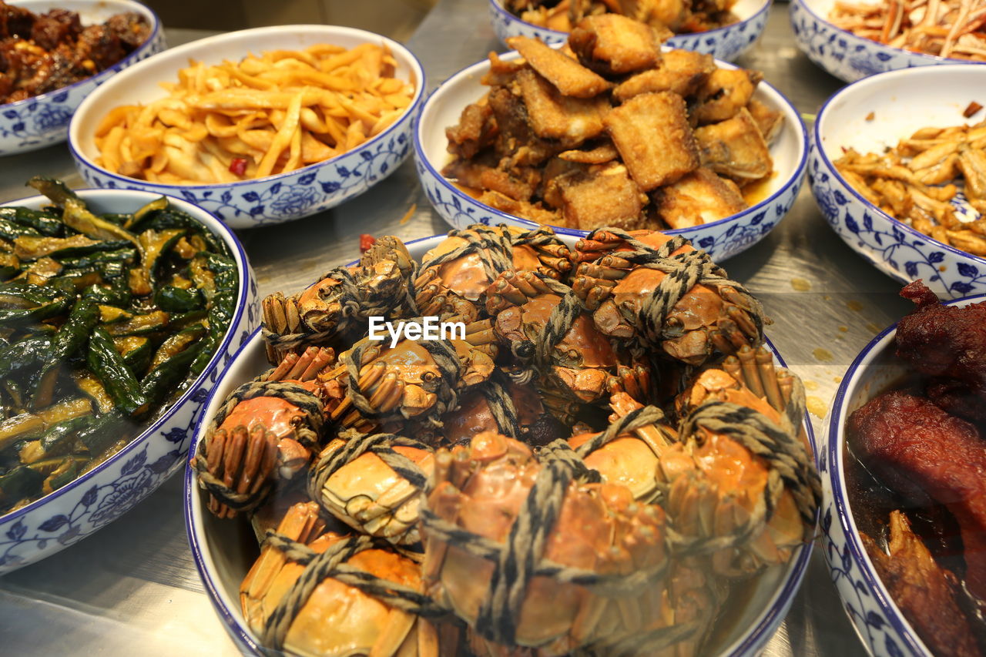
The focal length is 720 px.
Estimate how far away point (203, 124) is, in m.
0.57
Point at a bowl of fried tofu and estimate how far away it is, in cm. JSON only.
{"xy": [612, 141], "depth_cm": 47.0}
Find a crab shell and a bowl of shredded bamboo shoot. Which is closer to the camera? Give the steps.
Crab shell: at (570, 543), depth ≈ 22.4 cm
Bowl of shredded bamboo shoot: at (256, 122), depth ≈ 56.0 cm
Comparison: 22.4 < 56.0
Answer: crab shell
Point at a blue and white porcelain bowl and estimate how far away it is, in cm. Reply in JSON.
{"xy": [239, 541], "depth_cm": 29.5}
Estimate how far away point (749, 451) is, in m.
0.24
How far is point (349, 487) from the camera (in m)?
0.27
